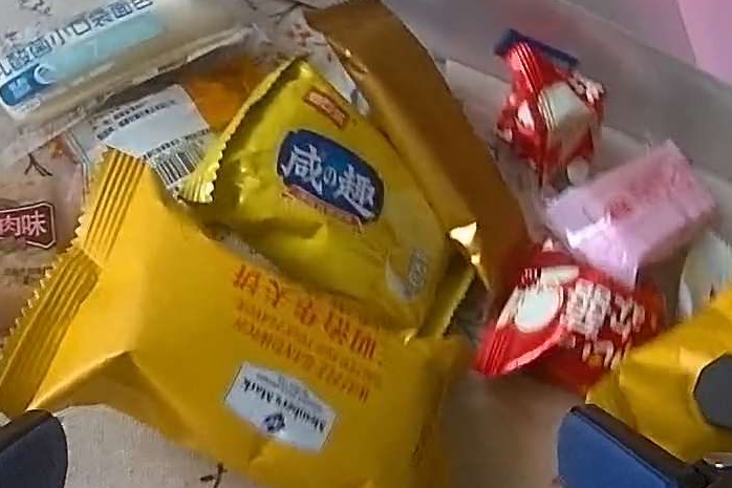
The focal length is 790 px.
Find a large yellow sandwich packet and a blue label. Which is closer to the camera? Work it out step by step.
Large yellow sandwich packet: pixel (150, 318), depth ≈ 15.1 cm
Blue label: pixel (314, 167), depth ≈ 20.3 cm
Comparison: 15.1 < 20.3
Closer: large yellow sandwich packet
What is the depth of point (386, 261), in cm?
20.6
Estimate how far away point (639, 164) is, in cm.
25.9
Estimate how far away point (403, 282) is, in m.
0.21
